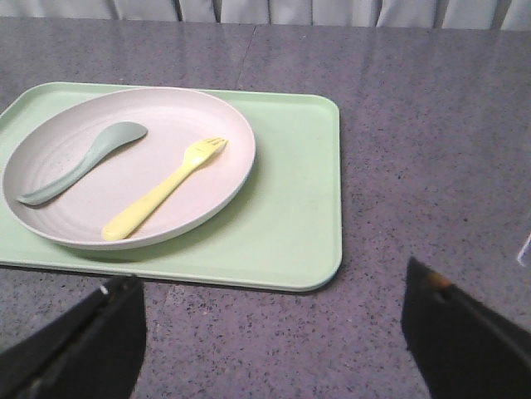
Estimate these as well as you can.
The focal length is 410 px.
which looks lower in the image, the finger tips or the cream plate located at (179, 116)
The finger tips.

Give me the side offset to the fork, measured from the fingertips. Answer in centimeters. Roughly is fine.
12 centimeters to the left.

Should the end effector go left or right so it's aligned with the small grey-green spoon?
Left.

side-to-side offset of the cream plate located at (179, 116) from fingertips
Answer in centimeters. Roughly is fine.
10 centimeters to the left.

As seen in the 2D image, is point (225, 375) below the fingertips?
Yes.

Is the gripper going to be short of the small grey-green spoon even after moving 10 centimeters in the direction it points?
Yes.

